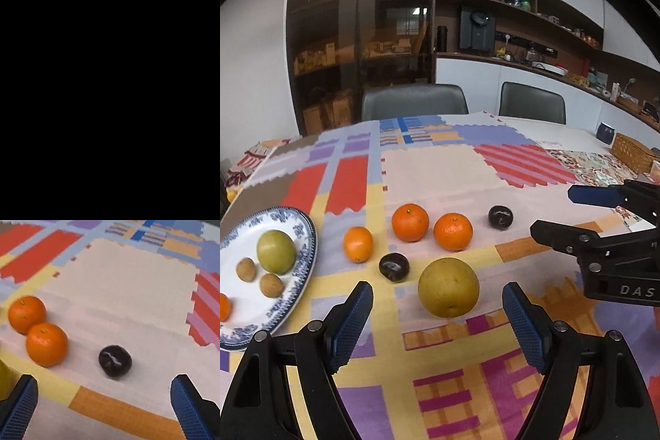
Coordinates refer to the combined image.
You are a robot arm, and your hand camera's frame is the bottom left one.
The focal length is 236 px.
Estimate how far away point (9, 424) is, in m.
0.078
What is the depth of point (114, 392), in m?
0.201
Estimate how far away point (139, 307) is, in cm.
28.6
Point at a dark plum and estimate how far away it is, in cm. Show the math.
Location: (114, 361)
Edges: (105, 347), (125, 374)
Apparent span = sqrt((125 - 105)**2 + (374 - 347)**2) = 34 px
Actual span ~ 3.0 cm
Distance from the camera = focal length * actual span / apparent span = 236 * 3.0 / 34 = 20.8 cm
